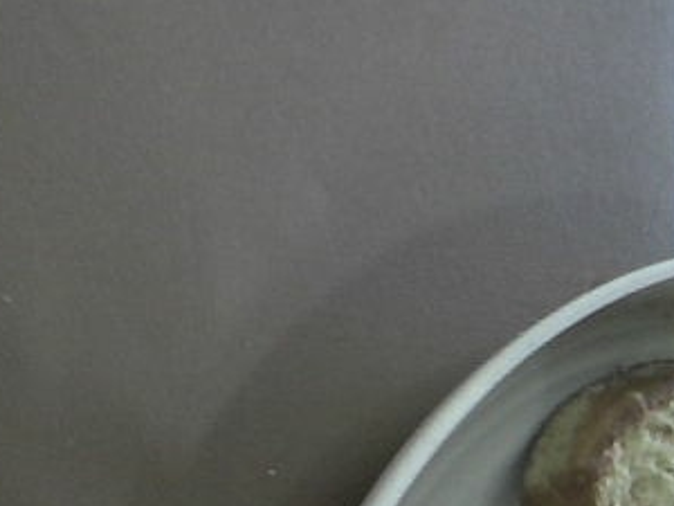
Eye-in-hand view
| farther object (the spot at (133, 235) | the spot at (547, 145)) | The spot at (547, 145) |
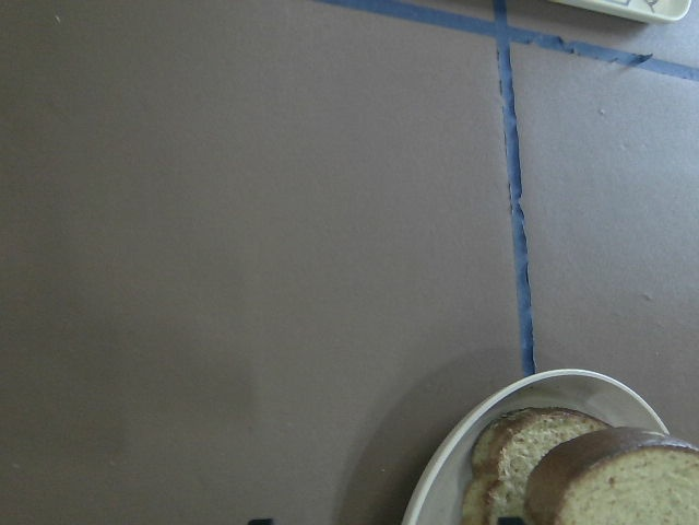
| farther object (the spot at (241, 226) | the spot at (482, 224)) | The spot at (482, 224) |
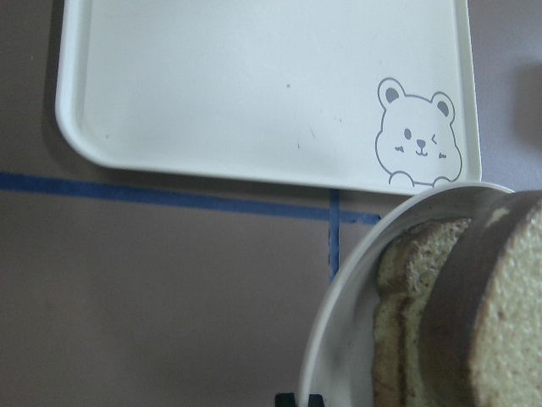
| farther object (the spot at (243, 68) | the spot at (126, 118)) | The spot at (243, 68) |
